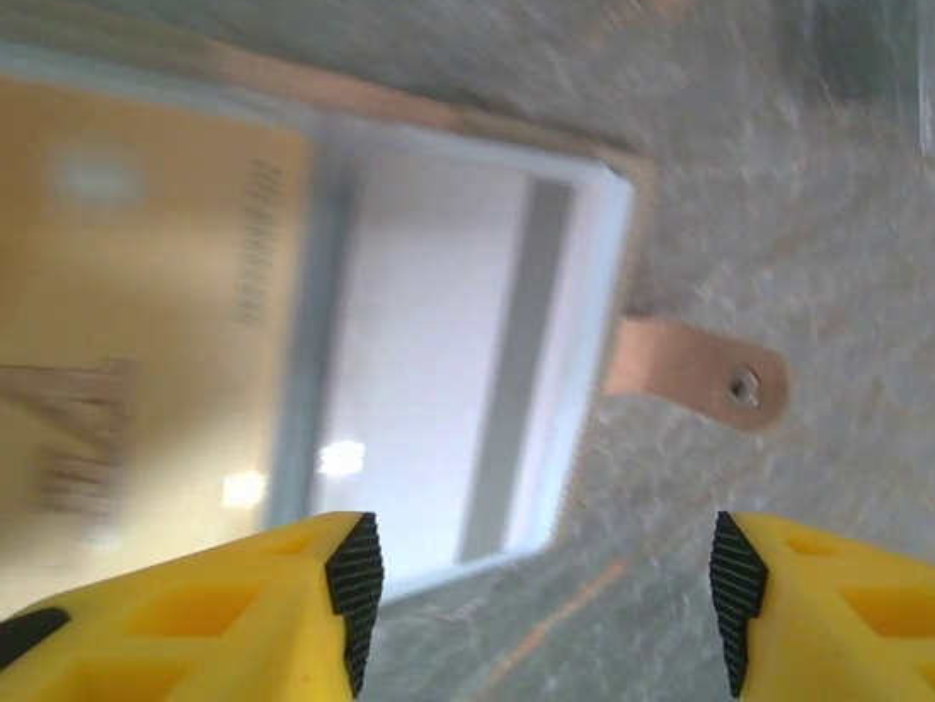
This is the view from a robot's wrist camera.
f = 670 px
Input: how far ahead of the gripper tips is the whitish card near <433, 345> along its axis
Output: 0.04 meters along the approach axis.
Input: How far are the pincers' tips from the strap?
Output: I'd put it at 0.09 meters.
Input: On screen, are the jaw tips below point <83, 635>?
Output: No.
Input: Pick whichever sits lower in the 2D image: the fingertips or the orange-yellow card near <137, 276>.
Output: The fingertips are lower in the 2D image.
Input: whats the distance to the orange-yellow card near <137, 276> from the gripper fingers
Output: I'd put it at 0.07 meters.
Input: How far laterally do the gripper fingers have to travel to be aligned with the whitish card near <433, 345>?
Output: From here, 0.02 meters to the left.
